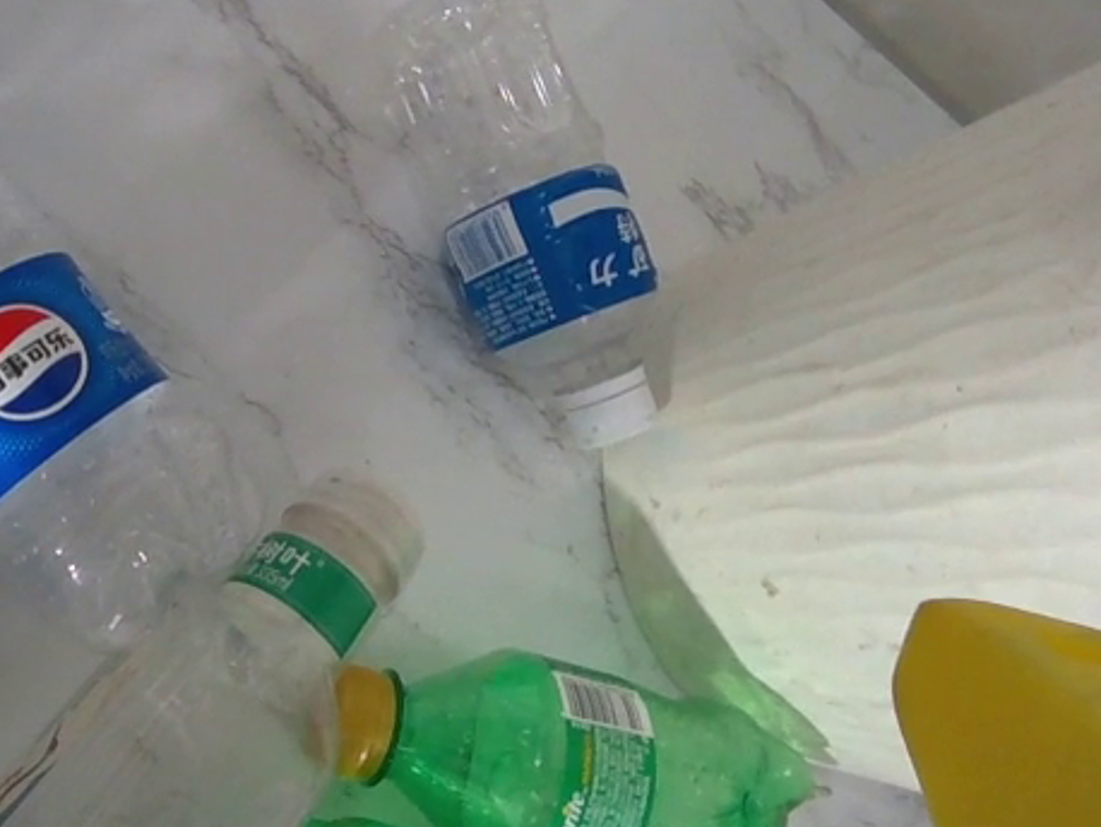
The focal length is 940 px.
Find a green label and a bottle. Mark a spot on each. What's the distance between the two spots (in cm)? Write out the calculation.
Green label: at (287, 568), depth ≈ 25.3 cm
Bottle: at (566, 772), depth ≈ 25.9 cm
Offset in the image plane ≈ 9.6 cm
Depth offset = 25.9 - 25.3 = 0.6 cm
Total distance = sqrt(offset in the image plane^2 + depth offset^2) = sqrt(9.6^2 + 0.6^2) = 9.6 cm
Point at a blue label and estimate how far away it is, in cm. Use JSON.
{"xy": [20, 364], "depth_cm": 20.9}
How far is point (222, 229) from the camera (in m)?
0.303
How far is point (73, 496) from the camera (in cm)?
21.0
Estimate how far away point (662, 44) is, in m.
0.434
